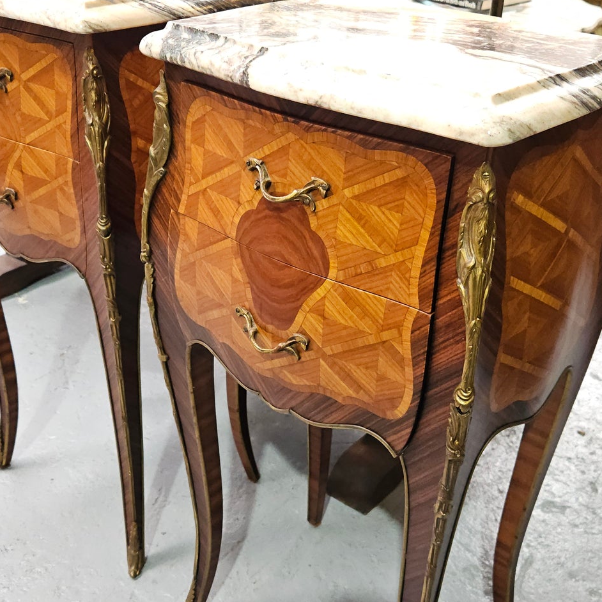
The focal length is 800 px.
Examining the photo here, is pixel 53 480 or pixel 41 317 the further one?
pixel 41 317

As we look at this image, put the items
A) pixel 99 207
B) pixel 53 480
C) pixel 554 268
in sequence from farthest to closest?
pixel 53 480 > pixel 99 207 > pixel 554 268

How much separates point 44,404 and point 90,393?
4.0 inches

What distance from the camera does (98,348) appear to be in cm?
196

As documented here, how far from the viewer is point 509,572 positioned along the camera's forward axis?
3.85 ft

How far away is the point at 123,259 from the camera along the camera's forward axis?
1.15m

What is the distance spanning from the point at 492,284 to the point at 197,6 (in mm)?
611

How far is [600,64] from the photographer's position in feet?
2.69

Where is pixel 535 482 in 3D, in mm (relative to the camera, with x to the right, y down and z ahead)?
(328, 253, 1096)

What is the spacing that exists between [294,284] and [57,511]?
0.86m

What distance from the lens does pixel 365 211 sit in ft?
2.57

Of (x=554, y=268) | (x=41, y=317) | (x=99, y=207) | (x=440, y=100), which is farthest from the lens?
(x=41, y=317)

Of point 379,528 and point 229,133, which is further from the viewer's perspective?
point 379,528

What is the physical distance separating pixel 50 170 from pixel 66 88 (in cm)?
13

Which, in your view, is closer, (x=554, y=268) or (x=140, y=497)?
(x=554, y=268)

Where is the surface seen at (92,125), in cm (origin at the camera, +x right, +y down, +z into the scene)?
(-26, -22, 103)

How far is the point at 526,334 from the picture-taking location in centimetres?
83

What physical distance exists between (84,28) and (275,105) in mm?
311

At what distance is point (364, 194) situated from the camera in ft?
2.55

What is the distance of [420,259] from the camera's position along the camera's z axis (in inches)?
30.0

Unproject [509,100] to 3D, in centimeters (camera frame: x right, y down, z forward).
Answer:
(18, -17, 70)

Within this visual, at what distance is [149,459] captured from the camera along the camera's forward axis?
162cm

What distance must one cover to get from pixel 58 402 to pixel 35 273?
0.58 metres
